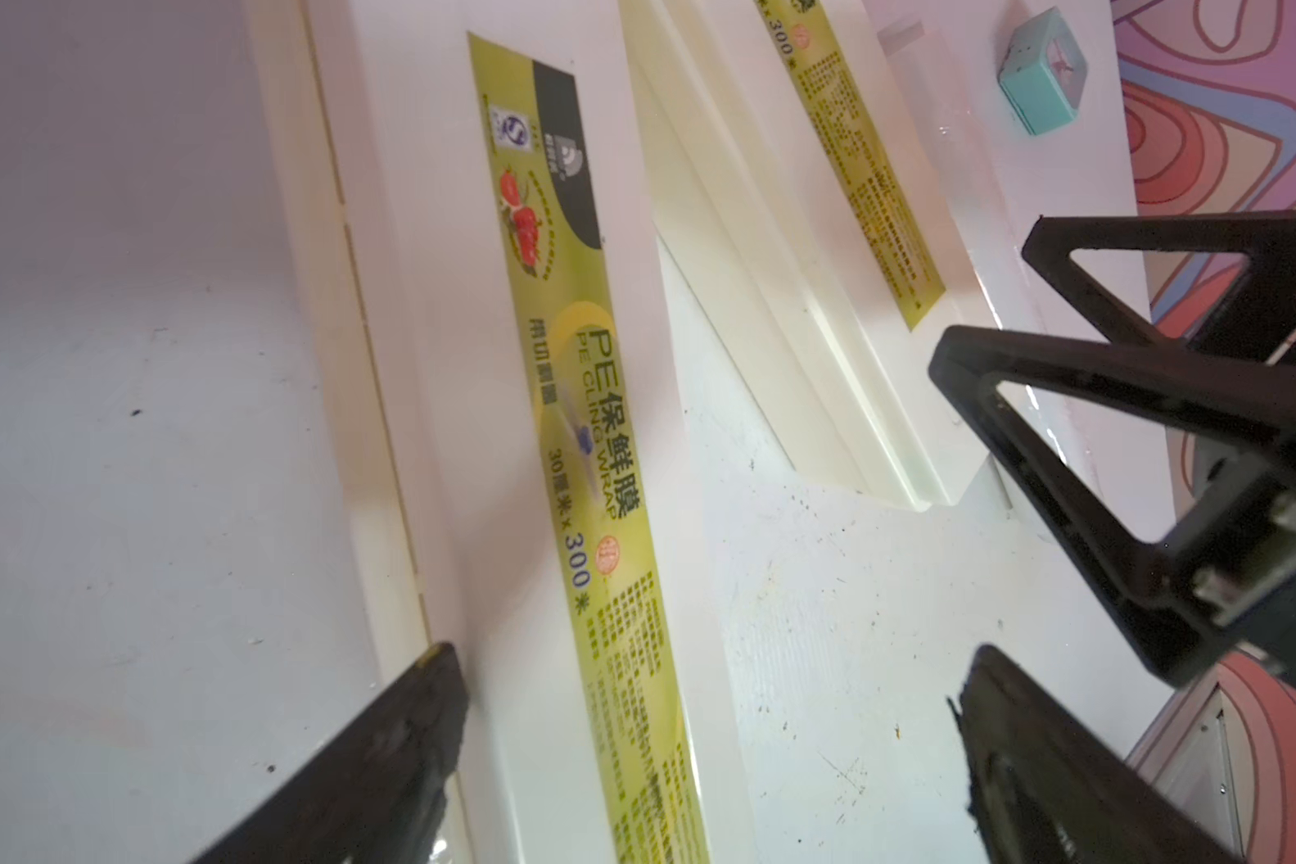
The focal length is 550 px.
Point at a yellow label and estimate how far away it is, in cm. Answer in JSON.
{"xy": [531, 115], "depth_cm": 12.2}
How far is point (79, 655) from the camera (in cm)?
15.1
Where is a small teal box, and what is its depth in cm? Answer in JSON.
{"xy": [1039, 77], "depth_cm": 39.2}
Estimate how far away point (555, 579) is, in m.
0.12
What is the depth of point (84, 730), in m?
0.15
